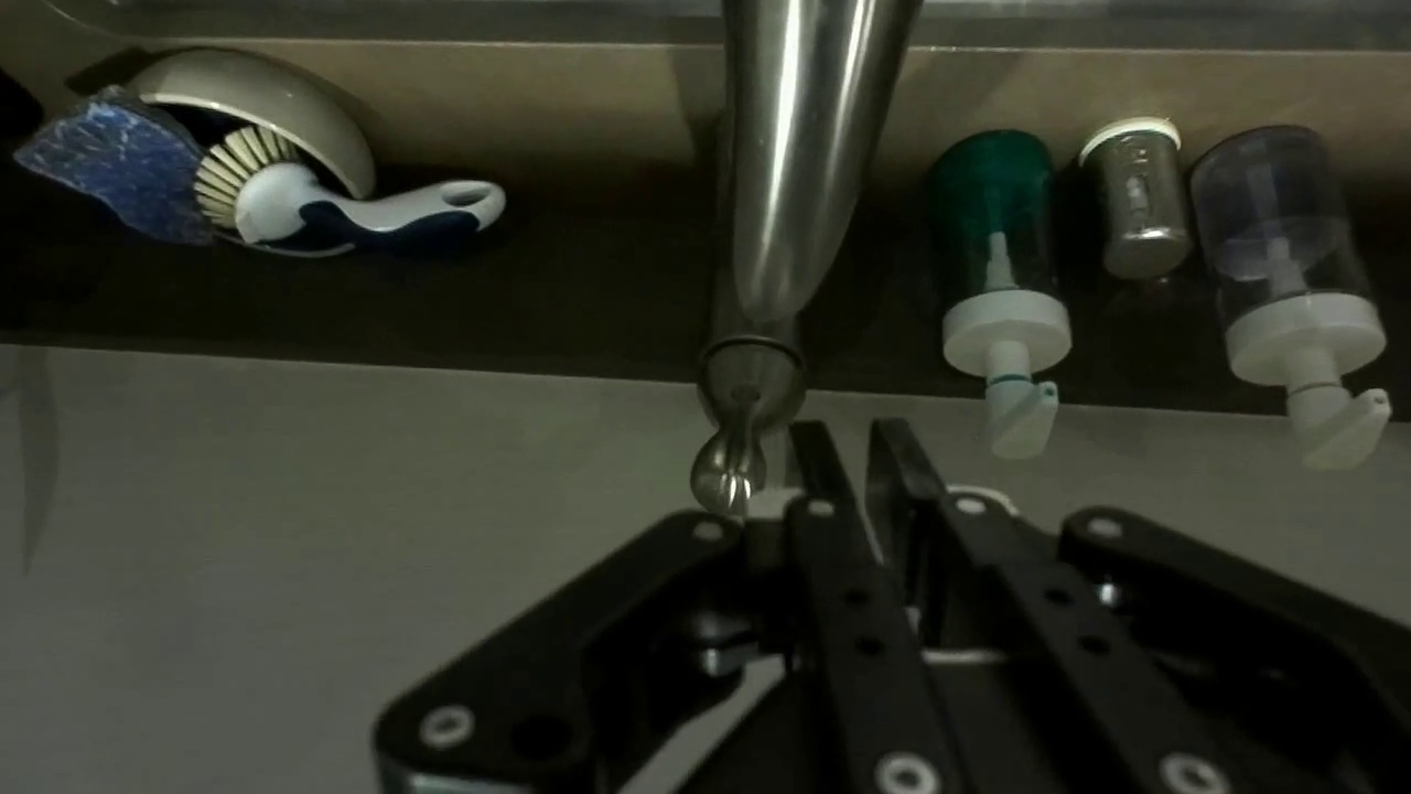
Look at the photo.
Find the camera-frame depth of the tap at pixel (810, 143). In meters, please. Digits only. 0.189
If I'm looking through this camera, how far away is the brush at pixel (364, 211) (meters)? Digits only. 0.442
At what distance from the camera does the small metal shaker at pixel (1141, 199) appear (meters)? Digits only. 0.390
